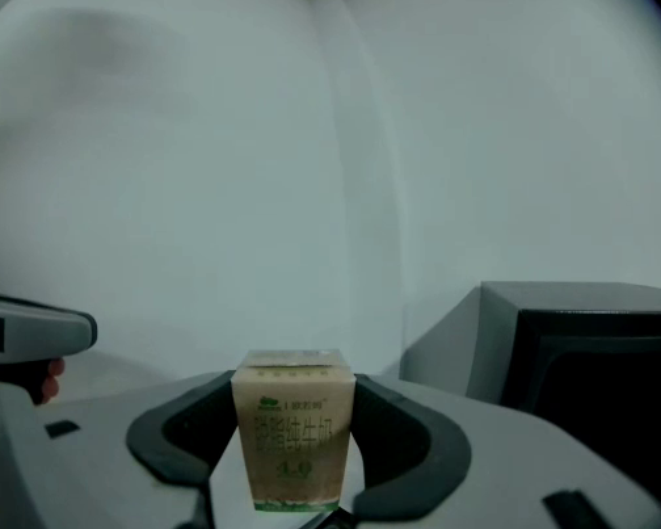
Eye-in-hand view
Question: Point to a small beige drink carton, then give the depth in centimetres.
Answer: [293, 444], 6.7 centimeters

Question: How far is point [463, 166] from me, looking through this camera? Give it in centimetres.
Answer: Approx. 42.6 centimeters.

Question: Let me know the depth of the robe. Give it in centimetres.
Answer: No robe in view.

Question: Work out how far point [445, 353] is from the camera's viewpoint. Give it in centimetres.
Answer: Approx. 46.1 centimeters.

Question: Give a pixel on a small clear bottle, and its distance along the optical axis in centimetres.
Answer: Not in view.

